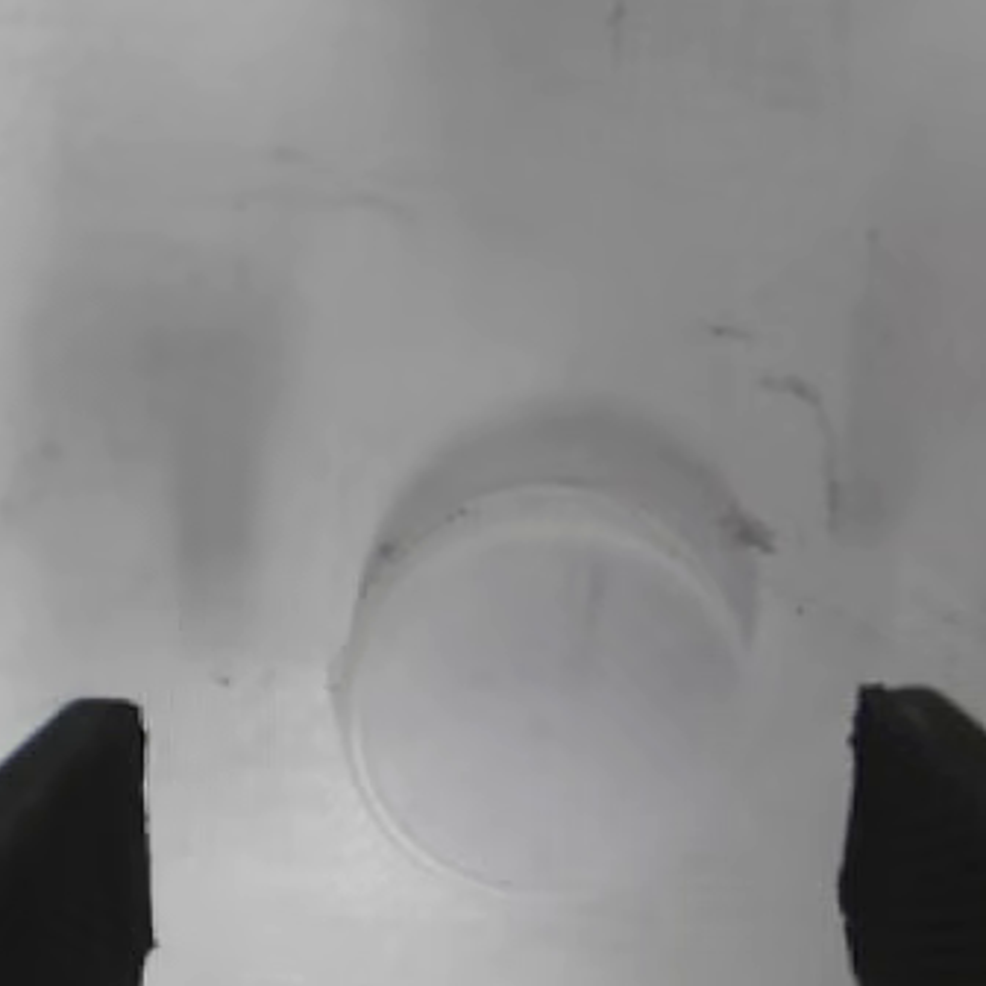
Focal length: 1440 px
Operator: Could you work out how far sideways the hand must move to line up with the cap at pixel column 547, row 688?
Robot: Right 0.2 inches
Operator: Along the direction of approach, how far does the cap at pixel column 547, row 688 lie ahead of the tips?
Robot: About 0.8 inches
